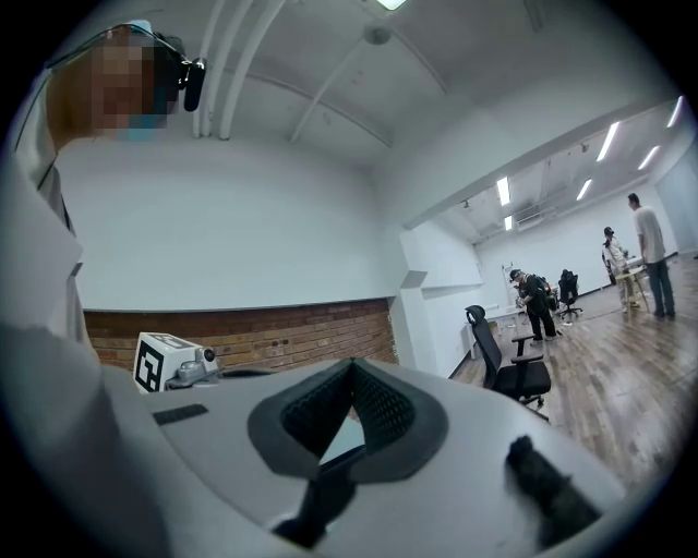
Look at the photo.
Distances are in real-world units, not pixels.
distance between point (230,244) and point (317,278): 0.63 metres
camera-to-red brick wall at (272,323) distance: 1.03 metres
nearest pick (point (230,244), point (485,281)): Point (230,244)
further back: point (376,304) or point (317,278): Point (376,304)
